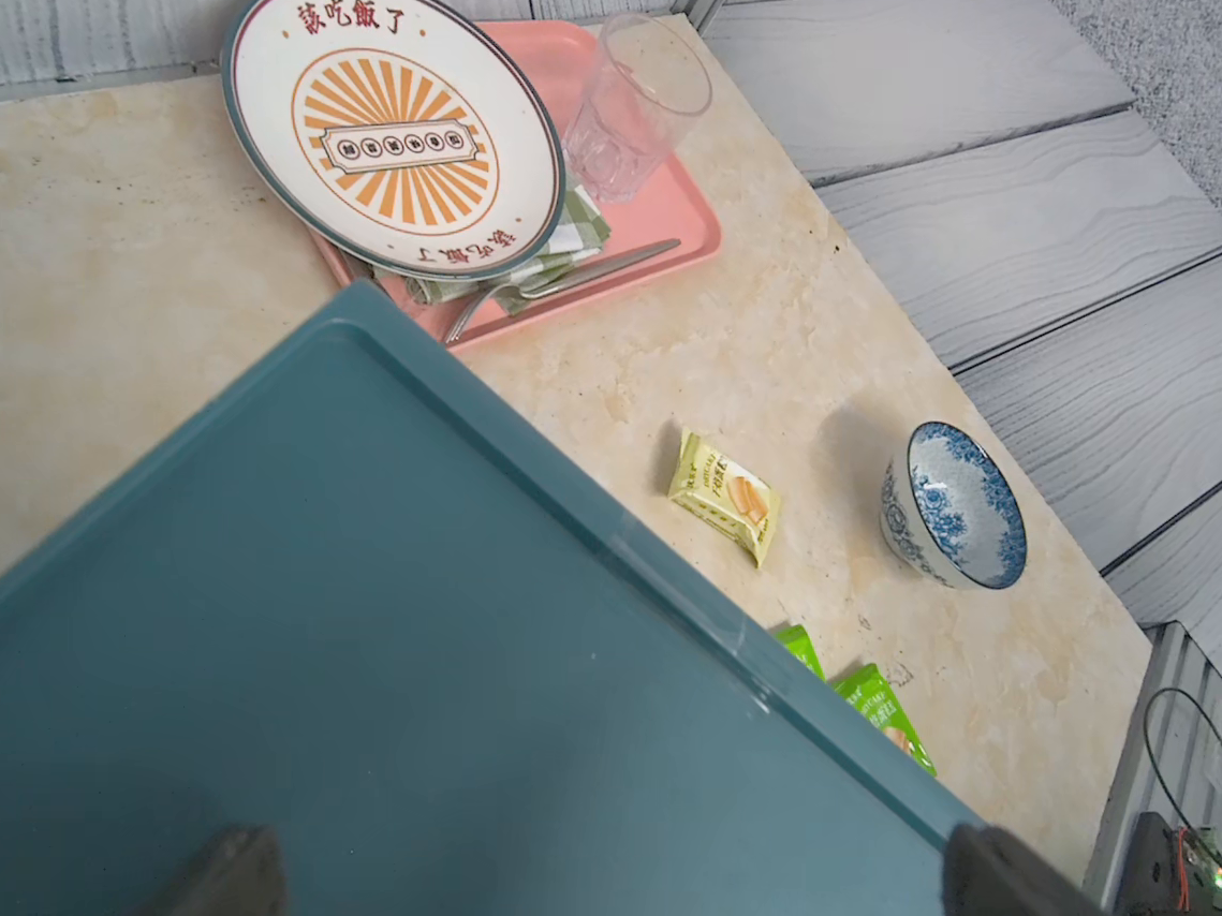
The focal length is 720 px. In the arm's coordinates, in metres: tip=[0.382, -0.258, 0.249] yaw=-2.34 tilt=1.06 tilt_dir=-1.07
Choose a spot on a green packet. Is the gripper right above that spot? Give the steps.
Green packet: pixel (869, 681)
Going straight down, the gripper lands at: (522, 844)
Error right in the image ≈ 0.310 m
Error up in the image ≈ 0.088 m
Image right, in the arm's axes = (cos(yaw), sin(yaw)) = (cos(-2.34), sin(-2.34)) = (-0.696, -0.718)
Image up, in the arm's axes = (-sin(yaw), cos(yaw)) = (0.718, -0.696)
Move = error right × image right + error up × image up = 0.310 × (-0.696, -0.718) + 0.088 × (0.718, -0.696) = (-0.153, -0.284) m
New position = tip + move = (0.382, -0.258) + (-0.153, -0.284) = (0.229, -0.542) m
Length of the move = √((-0.153)² + (-0.284)²) = 0.323 m
Lined up (within 0.02 m)? 0.323 ≥ 0.02, so no
